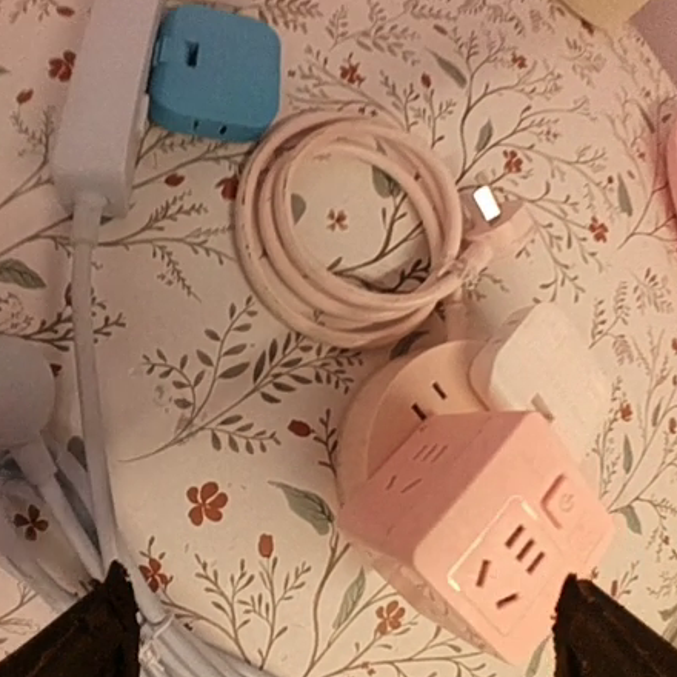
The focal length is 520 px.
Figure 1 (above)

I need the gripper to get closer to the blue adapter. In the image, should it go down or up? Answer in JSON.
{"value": "up"}
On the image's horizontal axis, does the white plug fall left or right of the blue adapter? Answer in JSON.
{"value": "right"}
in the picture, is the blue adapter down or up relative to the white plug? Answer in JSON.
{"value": "up"}
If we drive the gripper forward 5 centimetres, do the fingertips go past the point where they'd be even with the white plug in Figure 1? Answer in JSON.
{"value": false}
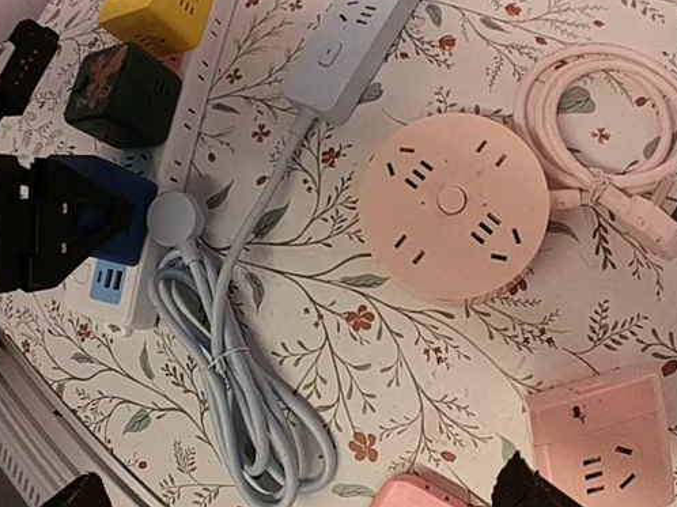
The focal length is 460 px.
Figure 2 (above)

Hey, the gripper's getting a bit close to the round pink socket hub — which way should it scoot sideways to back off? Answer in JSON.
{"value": "left"}
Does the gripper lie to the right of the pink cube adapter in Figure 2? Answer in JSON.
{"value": false}
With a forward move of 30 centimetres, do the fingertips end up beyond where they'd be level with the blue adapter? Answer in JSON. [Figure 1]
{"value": true}
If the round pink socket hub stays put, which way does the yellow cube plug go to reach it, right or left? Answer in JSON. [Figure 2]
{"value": "right"}
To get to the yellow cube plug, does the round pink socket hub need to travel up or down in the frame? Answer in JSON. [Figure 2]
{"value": "up"}
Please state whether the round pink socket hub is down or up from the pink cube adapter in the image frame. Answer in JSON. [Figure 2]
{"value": "up"}
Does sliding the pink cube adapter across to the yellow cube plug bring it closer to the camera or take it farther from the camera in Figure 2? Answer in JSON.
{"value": "farther"}
